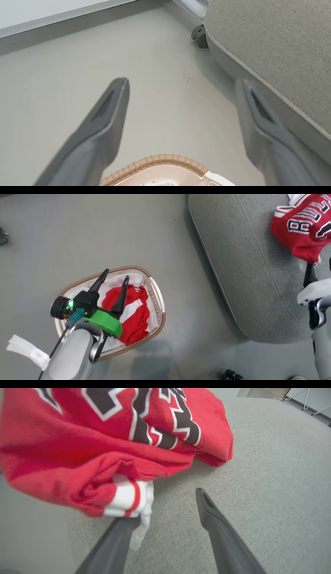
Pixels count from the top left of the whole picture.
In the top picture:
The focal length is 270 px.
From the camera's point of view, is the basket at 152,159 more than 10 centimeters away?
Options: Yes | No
Yes
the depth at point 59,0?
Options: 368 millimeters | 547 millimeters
547 millimeters
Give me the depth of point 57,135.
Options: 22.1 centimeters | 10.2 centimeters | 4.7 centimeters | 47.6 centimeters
47.6 centimeters
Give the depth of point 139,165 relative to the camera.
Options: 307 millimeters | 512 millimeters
307 millimeters
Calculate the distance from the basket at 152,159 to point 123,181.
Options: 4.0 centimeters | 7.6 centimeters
4.0 centimeters
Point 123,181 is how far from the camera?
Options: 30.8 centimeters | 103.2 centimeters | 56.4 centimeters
30.8 centimeters
